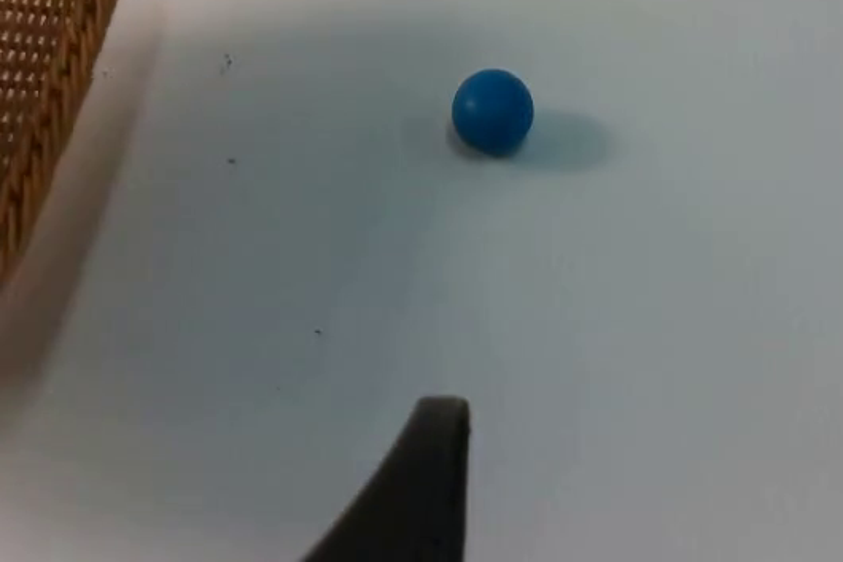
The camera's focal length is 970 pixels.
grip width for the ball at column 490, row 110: 0.04 metres
